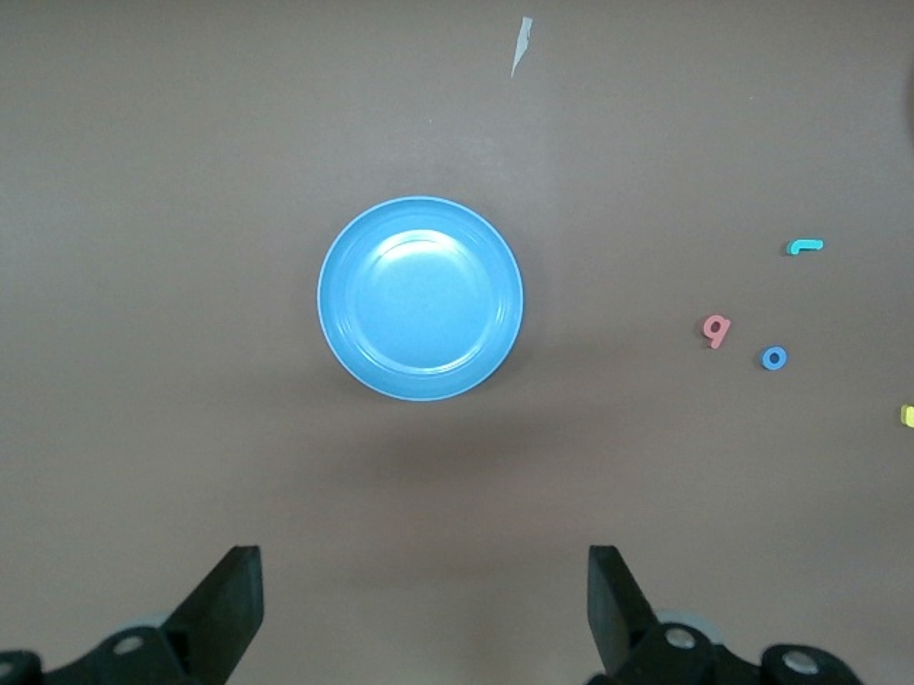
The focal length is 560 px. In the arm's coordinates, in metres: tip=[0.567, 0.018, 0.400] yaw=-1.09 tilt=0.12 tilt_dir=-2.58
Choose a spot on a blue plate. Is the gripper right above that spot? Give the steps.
Blue plate: at (422, 298)
Where the gripper would land: (446, 330)
Error right in the image ≈ -0.025 m
Error up in the image ≈ 0.032 m
Image right, in the arm's axes = (cos(yaw), sin(yaw)) = (cos(-1.09), sin(-1.09)) = (0.462, -0.887)
Image up, in the arm's axes = (-sin(yaw), cos(yaw)) = (0.887, 0.462)
Move = error right · image right + error up · image up = -0.025 · (0.462, -0.887) + 0.032 · (0.887, 0.462) = (0.017, 0.037) m
Goal = tip + move = (0.567, 0.018) + (0.017, 0.037) = (0.584, 0.055) m
Distance to move = √(0.017² + 0.037²) = 0.041 m
Lined up (within 0.02 m)? 0.041 ≥ 0.02, so no
